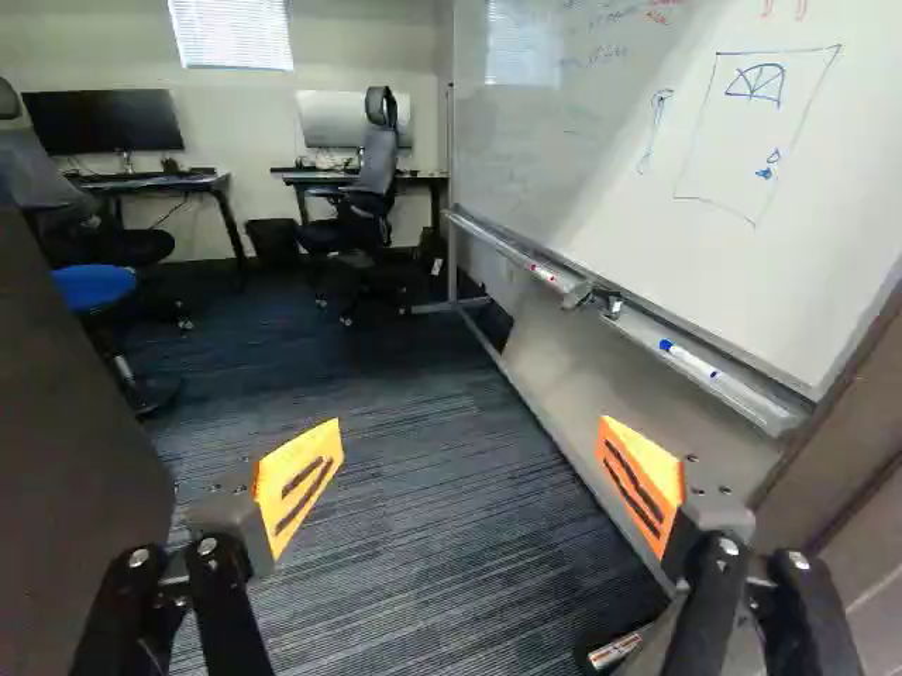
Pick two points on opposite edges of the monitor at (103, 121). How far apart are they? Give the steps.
True size ~ 36.8 cm
Edge pixels: (102, 90), (104, 152)
Size in pixels = sqrt((104 - 102)**2 + (152 - 90)**2) = 62 px
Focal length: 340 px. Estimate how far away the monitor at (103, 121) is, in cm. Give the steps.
Distance = focal length * true size / size in pixels = 340 * 36.8 / 62 = 201.8 cm
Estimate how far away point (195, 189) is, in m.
2.15
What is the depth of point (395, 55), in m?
2.53
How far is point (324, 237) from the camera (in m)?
1.88
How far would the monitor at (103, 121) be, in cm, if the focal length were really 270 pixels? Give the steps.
Distance = focal length * true size / size in pixels = 270 * 36.8 / 62 = 160.3 cm
